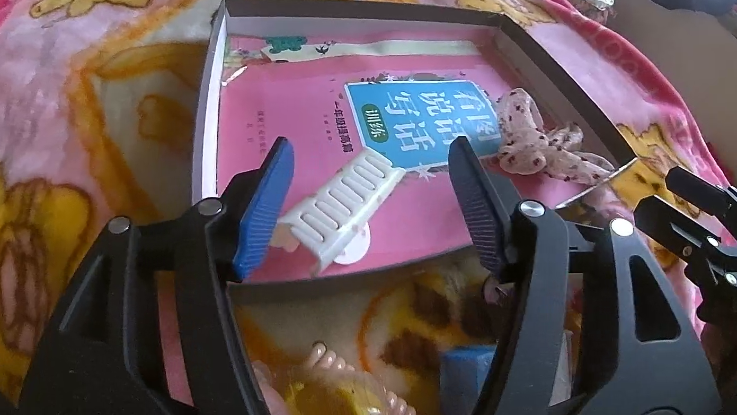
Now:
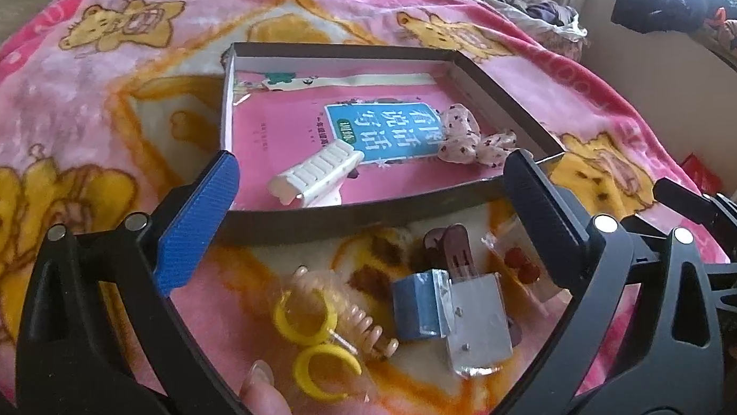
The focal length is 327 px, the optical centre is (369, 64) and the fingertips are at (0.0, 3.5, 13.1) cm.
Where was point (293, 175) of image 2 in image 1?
[301, 221]
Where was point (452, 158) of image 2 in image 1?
[517, 169]
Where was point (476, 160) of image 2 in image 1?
[544, 170]
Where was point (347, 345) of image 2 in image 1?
out of view
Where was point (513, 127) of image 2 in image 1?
[577, 120]
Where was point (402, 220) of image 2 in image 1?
[452, 259]
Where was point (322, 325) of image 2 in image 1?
out of view
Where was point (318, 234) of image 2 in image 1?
[340, 290]
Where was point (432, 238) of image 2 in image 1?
[493, 286]
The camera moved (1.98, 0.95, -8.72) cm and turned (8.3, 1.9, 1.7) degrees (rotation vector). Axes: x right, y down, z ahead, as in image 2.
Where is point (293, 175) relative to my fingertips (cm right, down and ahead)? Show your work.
Match in image 1: (301, 221)
Lens distortion: noticeable, but triangulation still works here
With the camera's turn undone = (301, 221) rotated by (-8.3, -1.9, -1.7) degrees = (289, 288)
Shift in y = 288 - 175 = 113 px
Pixels from centre = 288 - 64 = 224 px
Depth = (focal length * move down - pixels from centre * move ahead) / shift = (327 * 0.95 - 224 * (-8.72)) / 113 = (310.65 - (-1953.28)) / 113 = 2263.93 / 113 = 20.0 cm
Right of the camera ≈ -4.9 cm
Down from the camera ≈ 7.2 cm
Offset = (right, down, depth) - fingertips = (-4.9, 7.2, 20.0) - (0.0, 3.5, 13.1) = (-4.9, 3.7, 6.9) cm
Is that point where the fingertips would close? no
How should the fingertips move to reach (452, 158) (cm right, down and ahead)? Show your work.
Match in image 1: (517, 169)
Lens distortion: too large to triangulate
Depth by eye ≈ 26.2 cm
Right of the camera ≈ 7.0 cm
Down from the camera ≈ 7.9 cm
Offset = (right, down, depth) - fingertips = (7.0, 7.9, 26.2) - (0.0, 3.5, 13.1) = (7.0, 4.4, 13.1) cm
Is that point where the fingertips would close? no
